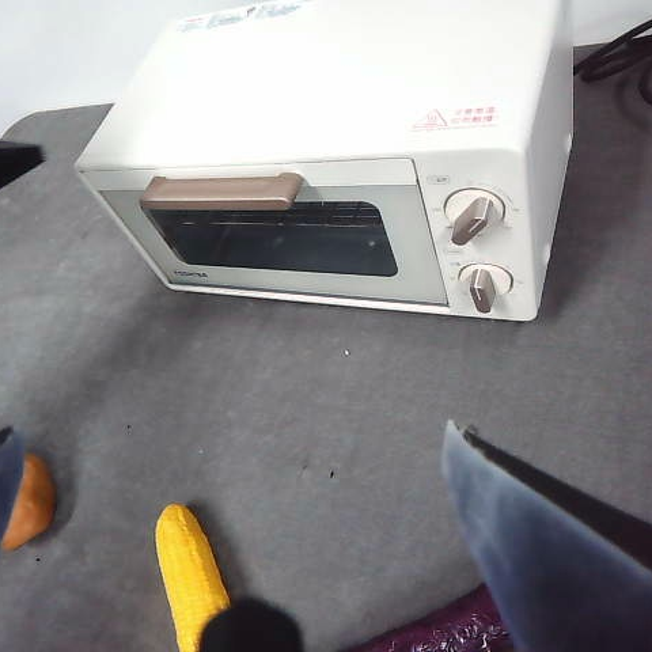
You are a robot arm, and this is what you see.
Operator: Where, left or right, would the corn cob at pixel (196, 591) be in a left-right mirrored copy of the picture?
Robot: right
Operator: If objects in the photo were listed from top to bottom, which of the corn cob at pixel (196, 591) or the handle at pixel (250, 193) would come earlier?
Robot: the handle
